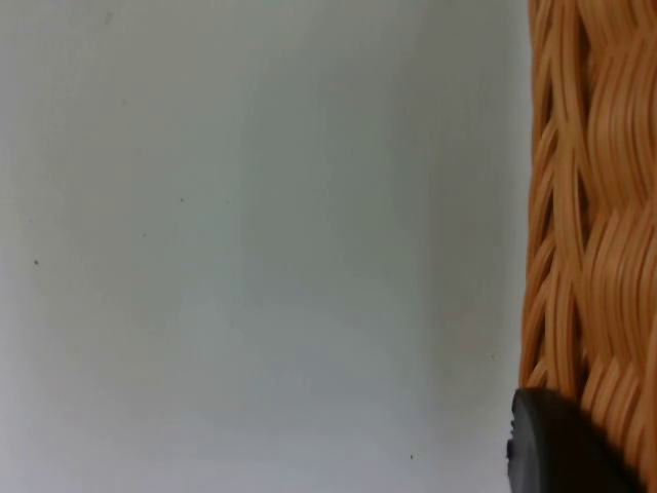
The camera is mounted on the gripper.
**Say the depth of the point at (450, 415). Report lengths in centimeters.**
30.9 centimeters, roughly.

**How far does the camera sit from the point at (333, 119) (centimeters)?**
27.7 centimeters from the camera.

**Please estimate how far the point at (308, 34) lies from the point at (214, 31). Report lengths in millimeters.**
Best guess: 41 millimeters.

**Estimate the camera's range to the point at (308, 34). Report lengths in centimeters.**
Estimated at 27.1 centimeters.

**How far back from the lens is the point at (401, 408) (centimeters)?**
29.8 centimeters from the camera.

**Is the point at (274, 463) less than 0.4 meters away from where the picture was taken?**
Yes

